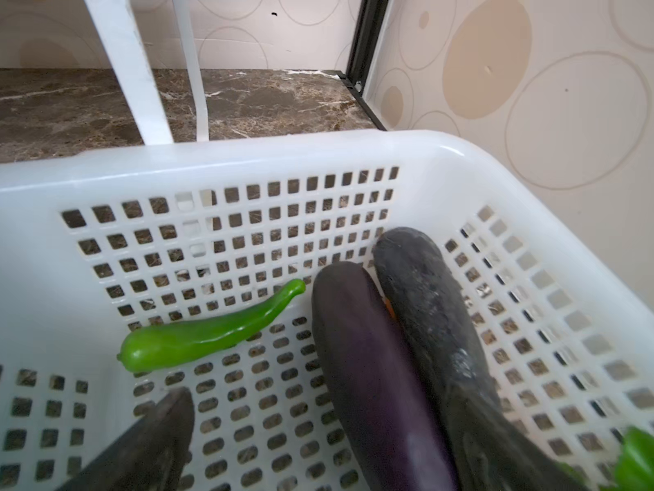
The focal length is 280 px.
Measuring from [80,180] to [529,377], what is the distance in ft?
0.736

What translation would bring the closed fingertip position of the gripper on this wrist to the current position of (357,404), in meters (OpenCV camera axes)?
(0.018, 0.023, 0.041)

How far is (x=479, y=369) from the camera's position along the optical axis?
0.131 m

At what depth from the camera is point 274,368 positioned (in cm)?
16.9

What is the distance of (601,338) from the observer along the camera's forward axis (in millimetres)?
126

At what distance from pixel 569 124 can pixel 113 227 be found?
0.338 metres

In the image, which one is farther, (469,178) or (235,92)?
(235,92)

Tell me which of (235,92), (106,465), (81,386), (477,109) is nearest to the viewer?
(106,465)

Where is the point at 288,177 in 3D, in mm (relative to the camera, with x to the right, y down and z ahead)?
(-20, -32, 138)

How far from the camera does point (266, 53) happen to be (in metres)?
0.418

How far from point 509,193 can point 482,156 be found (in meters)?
0.026

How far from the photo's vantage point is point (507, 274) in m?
0.157

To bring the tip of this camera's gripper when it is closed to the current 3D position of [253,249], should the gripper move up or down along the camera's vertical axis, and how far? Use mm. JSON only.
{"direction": "up", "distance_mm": 48}

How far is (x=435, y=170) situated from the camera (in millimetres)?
169

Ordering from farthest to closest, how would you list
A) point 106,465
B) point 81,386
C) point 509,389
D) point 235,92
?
point 235,92 → point 509,389 → point 81,386 → point 106,465

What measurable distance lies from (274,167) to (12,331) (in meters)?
0.122

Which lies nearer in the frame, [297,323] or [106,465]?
[106,465]

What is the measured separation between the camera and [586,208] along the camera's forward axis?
240 millimetres

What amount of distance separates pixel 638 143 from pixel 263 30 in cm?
43.5

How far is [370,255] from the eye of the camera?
19.7 centimetres

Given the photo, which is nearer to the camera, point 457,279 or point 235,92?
point 457,279

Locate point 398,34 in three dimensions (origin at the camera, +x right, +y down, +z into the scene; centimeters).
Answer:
(10.6, -29.2, 40.5)

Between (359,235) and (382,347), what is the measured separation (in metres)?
0.069

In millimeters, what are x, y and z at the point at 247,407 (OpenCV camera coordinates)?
(-46, 87, 157)

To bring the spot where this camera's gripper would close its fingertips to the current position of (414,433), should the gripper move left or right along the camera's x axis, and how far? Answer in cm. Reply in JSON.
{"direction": "right", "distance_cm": 4.3}

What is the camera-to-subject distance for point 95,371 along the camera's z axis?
0.138 meters

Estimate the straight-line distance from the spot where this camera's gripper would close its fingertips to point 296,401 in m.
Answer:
0.078
